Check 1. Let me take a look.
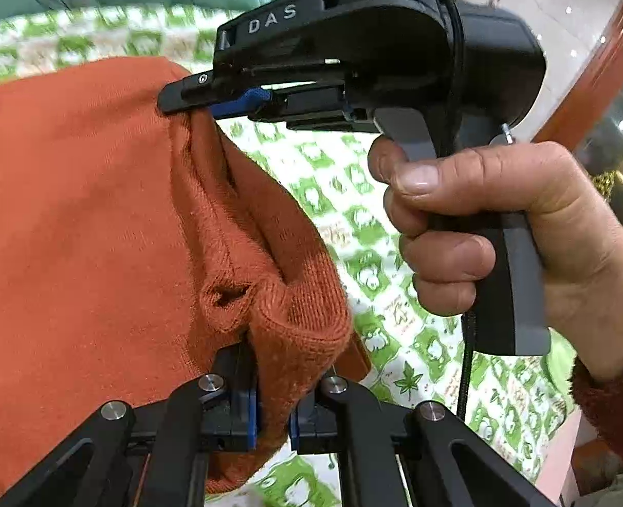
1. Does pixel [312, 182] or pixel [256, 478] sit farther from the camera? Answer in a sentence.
Comparing pixel [312, 182] with pixel [256, 478], the object at greater depth is pixel [312, 182].
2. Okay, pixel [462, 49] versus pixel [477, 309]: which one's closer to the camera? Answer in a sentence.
Between pixel [462, 49] and pixel [477, 309], the lens is nearest to pixel [462, 49].
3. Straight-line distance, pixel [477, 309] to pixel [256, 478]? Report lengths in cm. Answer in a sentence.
A string stretched from pixel [477, 309] to pixel [256, 478] would measure 15.5 cm.
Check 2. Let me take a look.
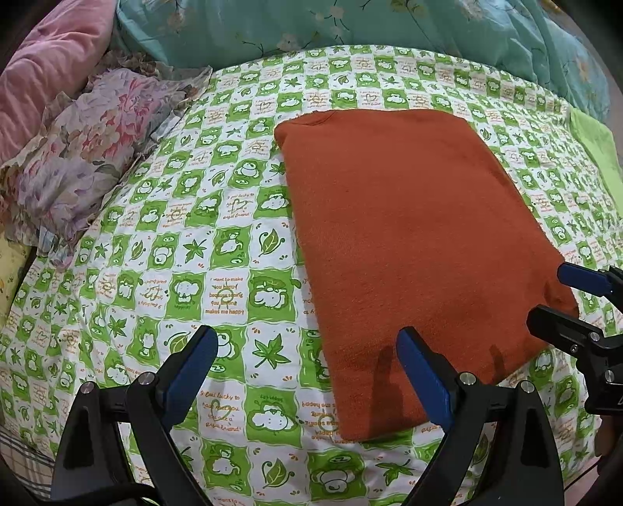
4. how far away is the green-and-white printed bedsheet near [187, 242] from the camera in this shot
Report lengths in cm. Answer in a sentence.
The camera sees the green-and-white printed bedsheet near [187, 242] at a depth of 22.0 cm.
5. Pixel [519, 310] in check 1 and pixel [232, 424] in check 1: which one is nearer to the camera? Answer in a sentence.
From the camera's viewpoint, the closer of pixel [519, 310] in check 1 and pixel [232, 424] in check 1 is pixel [232, 424] in check 1.
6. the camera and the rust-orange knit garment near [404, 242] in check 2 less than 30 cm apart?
yes
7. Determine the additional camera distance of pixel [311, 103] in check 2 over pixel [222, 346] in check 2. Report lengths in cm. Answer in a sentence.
The depth gap between pixel [222, 346] in check 2 and the farther pixel [311, 103] in check 2 is 12.3 cm.
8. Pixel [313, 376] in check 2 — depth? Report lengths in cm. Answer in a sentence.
Relative to the camera, pixel [313, 376] in check 2 sits at a depth of 15.4 cm.
